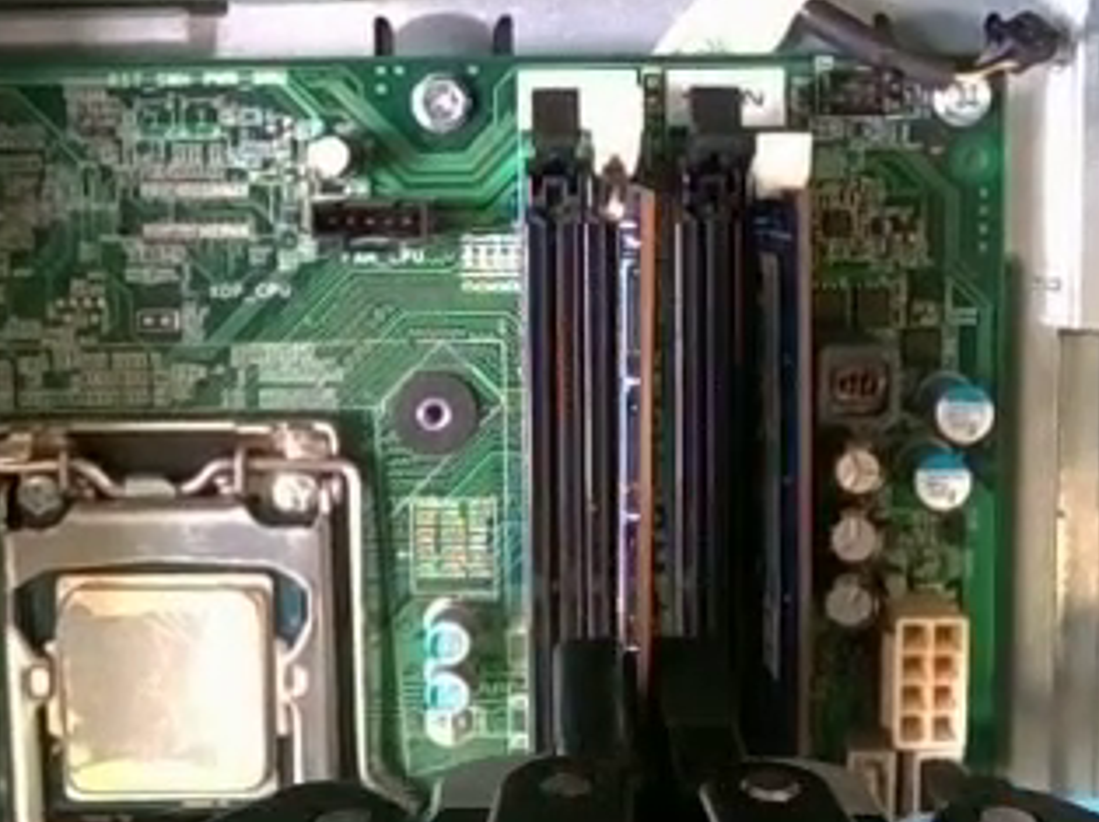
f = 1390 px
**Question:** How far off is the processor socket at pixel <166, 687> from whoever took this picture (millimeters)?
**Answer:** 193 millimetres

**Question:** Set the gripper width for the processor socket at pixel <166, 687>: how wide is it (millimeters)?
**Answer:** 31 millimetres

